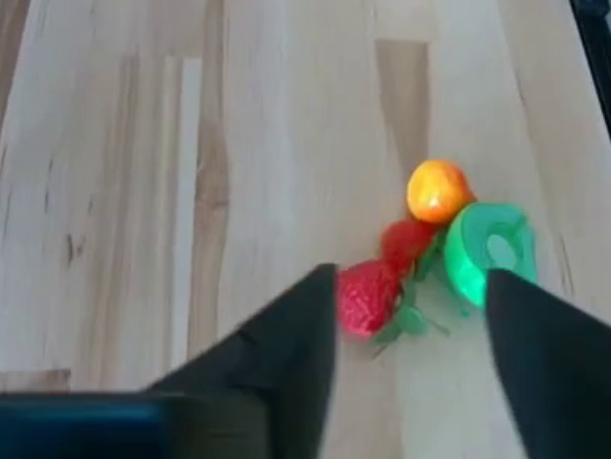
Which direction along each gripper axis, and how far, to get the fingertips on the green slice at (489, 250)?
Right: 1.8 in, then down: 1.7 in, then forward: 4.5 in.
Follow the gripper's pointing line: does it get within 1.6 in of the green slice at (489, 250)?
No.
